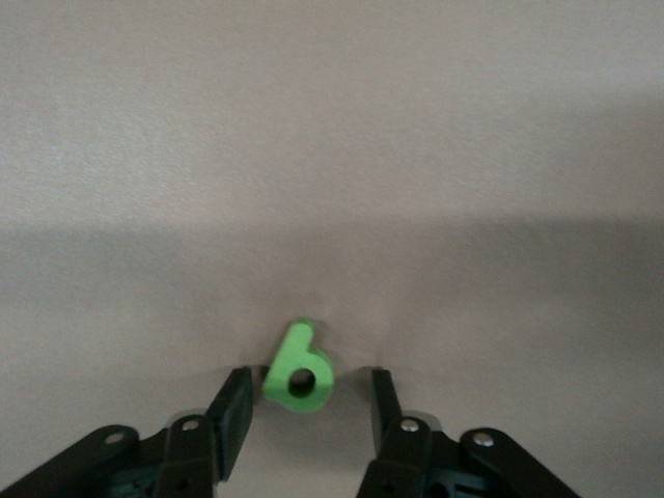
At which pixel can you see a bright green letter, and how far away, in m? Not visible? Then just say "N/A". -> (299,371), 0.156 m
